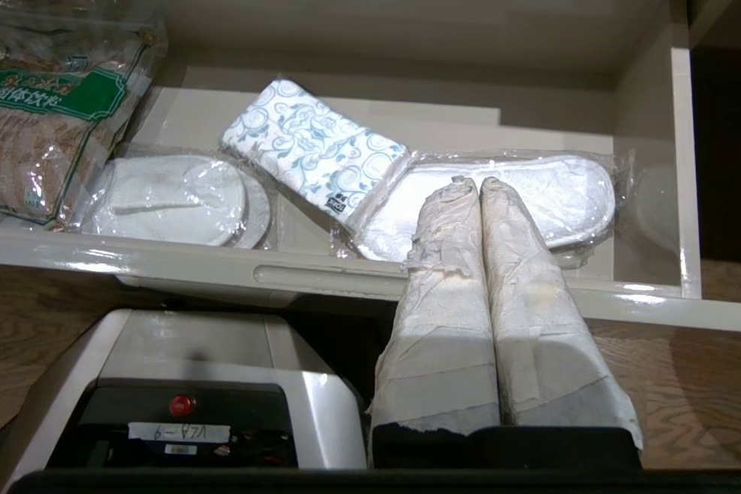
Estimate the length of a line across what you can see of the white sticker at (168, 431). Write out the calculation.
Physical size: about 12.6 cm
Endpoints: (129, 430), (229, 434)
Apparent size = sqrt((229 - 129)^2 + (434 - 430)^2) = 100 px
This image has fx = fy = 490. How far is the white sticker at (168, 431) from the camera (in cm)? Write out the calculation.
Distance = focal length * physical size / apparent size = 490 * 12.6 / 100 = 61.7 cm
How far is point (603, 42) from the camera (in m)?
0.50
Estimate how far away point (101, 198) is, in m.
0.49
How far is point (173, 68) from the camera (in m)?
0.57
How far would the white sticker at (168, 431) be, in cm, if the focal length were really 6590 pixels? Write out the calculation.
Distance = focal length * physical size / apparent size = 6590 * 12.6 / 100 = 830.3 cm
